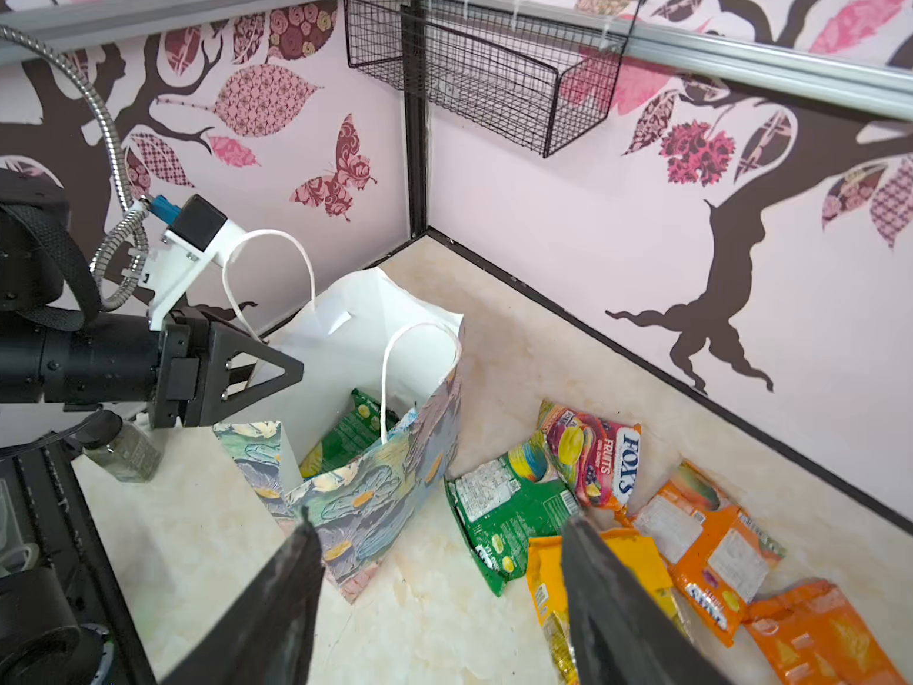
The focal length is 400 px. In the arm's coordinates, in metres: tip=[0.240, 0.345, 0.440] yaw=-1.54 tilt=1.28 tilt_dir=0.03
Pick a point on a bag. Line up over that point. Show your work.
Bag: at (349, 431)
Where the gripper would land: below the image
Error right in the image ≈ -0.101 m
Error up in the image ≈ 0.225 m
Image right, in the arm's axes = (cos(yaw), sin(yaw)) = (cos(-1.54), sin(-1.54)) = (0.031, -1.000)
Image up, in the arm's axes = (-sin(yaw), cos(yaw)) = (1.000, 0.031)
Move = error right · image right + error up · image up = -0.101 · (0.031, -1.000) + 0.225 · (1.000, 0.031) = (0.222, 0.108) m
New position = tip + move = (0.240, 0.345) + (0.222, 0.108) = (0.462, 0.453) m
Distance to move = √(0.222² + 0.108²) = 0.247 m
Lined up before moving (within 0.02 m)? 0.247 ≥ 0.02, so no
